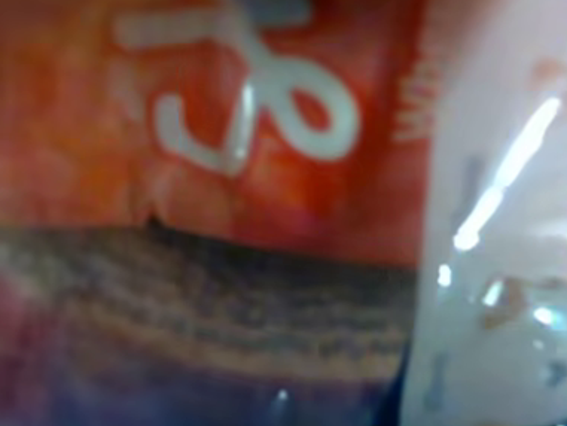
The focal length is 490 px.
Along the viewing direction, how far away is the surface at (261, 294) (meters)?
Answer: I'd estimate 0.104 meters.
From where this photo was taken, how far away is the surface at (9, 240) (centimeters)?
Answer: I'd estimate 11.2 centimeters.
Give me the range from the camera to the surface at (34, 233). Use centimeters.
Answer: Maybe 11.2 centimeters.
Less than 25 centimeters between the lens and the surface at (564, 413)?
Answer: Yes
